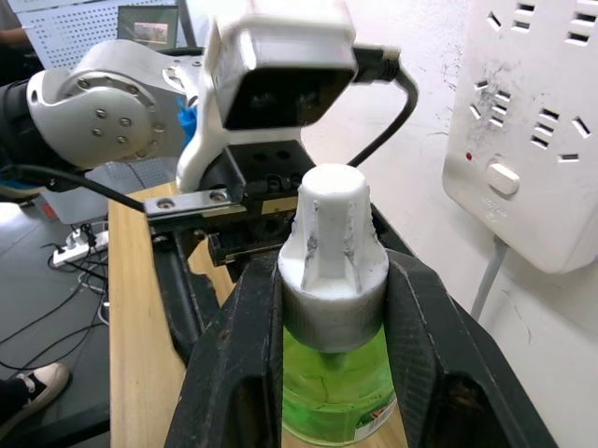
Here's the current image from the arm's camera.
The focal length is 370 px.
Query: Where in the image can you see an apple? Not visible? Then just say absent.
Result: absent
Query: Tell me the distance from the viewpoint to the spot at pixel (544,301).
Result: 22.8cm.
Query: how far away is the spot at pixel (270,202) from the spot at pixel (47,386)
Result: 125.1cm.
